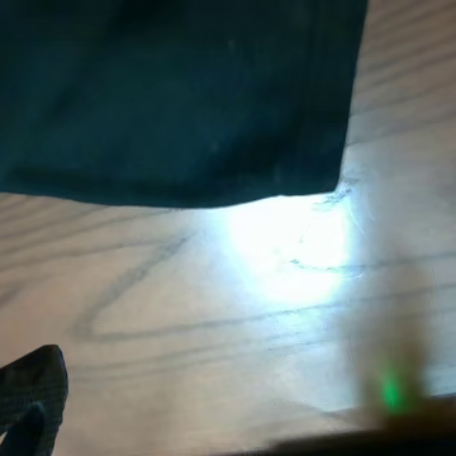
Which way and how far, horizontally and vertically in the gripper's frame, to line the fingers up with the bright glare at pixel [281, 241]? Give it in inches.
You'd move 0.3in right and 0.8in down.

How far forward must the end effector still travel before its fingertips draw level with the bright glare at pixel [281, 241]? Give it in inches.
It's 4.3in.

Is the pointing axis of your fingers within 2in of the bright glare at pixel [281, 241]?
Yes.

